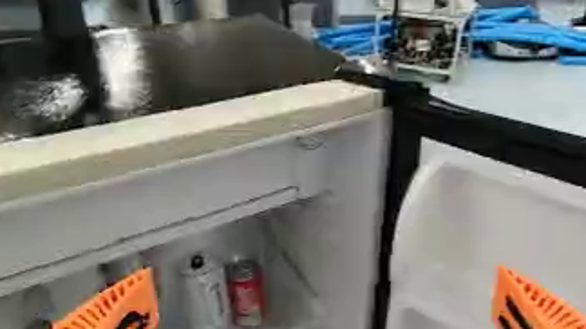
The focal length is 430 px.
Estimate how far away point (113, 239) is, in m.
0.434
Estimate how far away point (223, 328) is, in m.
0.606
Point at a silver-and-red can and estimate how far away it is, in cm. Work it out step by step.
Pixel: (243, 275)
Edge pixels: (245, 259), (245, 326)
Apparent size = 326 − 259 = 67 px
Physical size ≈ 10.4 cm
Depth = focal length × physical size / apparent size = 430 × 10.4 / 67 = 66.7 cm
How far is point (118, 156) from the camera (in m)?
0.307
